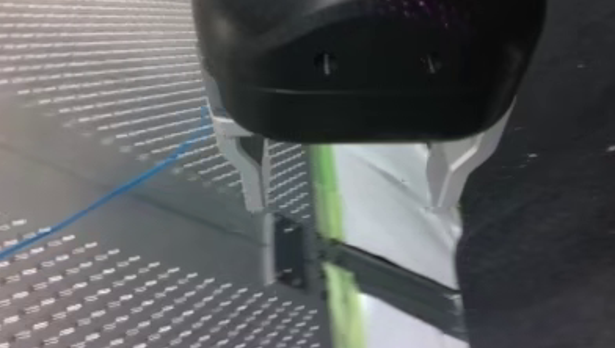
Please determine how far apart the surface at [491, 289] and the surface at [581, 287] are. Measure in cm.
14.1
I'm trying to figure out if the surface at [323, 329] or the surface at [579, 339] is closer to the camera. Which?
surface at [323, 329]
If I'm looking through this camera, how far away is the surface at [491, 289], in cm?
78.7
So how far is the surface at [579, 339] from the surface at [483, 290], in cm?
17.4
